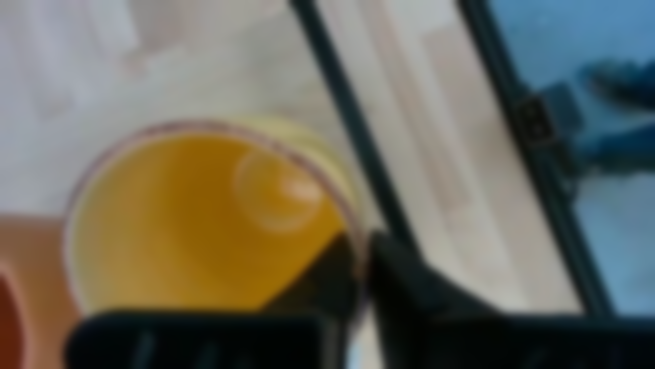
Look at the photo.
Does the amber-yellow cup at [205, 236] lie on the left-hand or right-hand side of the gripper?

left

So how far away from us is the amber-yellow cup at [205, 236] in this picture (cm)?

14.5

